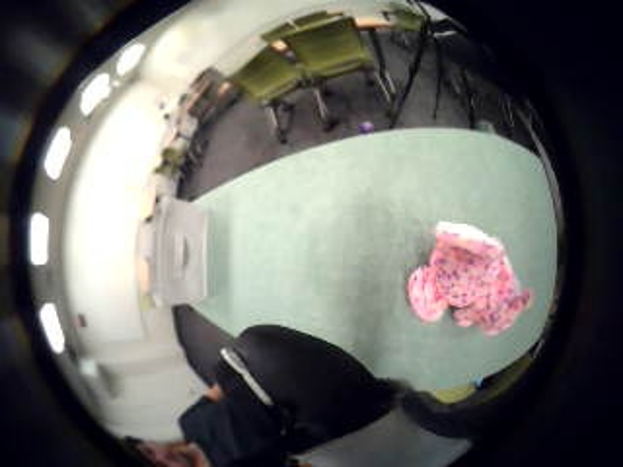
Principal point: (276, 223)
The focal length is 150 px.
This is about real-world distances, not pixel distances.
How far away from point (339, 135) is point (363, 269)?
118.6cm

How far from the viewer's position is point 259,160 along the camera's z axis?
5.092ft

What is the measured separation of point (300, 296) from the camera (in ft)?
0.857

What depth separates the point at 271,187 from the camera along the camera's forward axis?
351mm

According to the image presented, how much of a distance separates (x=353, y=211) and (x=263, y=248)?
0.652 ft

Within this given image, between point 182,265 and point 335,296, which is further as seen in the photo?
point 182,265

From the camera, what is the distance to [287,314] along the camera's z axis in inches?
10.64

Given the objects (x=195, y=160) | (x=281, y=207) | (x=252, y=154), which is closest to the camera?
(x=281, y=207)

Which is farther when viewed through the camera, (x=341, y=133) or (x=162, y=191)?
(x=162, y=191)

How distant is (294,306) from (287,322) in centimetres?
4.1

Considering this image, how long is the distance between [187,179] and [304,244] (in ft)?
10.787

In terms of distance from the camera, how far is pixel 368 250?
207 millimetres

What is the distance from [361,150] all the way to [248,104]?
2707 millimetres

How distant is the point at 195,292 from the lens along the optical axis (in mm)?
426

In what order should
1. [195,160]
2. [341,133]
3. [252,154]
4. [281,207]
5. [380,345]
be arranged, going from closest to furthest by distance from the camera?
[380,345] < [281,207] < [341,133] < [252,154] < [195,160]

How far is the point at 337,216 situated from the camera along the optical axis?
0.808 ft

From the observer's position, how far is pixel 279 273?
0.297 meters

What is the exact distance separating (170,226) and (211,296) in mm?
255

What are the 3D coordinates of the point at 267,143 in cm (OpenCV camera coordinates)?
(-10.1, -88.9, 153.8)

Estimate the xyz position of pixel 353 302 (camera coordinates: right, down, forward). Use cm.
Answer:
(12.1, 12.5, 20.5)

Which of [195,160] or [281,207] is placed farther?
[195,160]

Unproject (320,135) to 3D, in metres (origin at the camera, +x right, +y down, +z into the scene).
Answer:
(0.369, -0.756, 1.146)

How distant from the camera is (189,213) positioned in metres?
0.458
